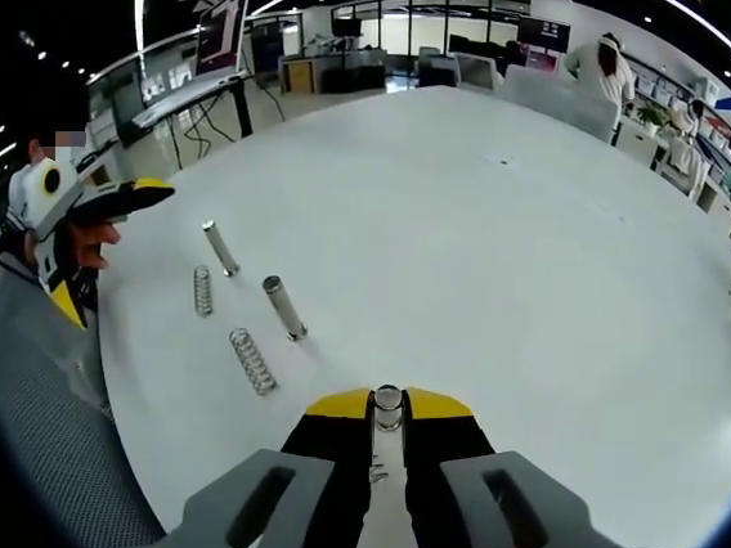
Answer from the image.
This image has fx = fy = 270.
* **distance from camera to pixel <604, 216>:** 28.7 centimeters
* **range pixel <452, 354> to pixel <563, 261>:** 16.8 centimeters
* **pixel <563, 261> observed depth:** 22.9 centimeters
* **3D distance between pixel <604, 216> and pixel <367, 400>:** 42.8 centimeters
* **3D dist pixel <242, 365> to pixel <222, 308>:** 6.3 centimeters
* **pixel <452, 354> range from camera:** 17.6 centimeters
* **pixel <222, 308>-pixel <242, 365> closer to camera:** Pixel <242, 365>
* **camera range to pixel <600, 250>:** 23.9 centimeters
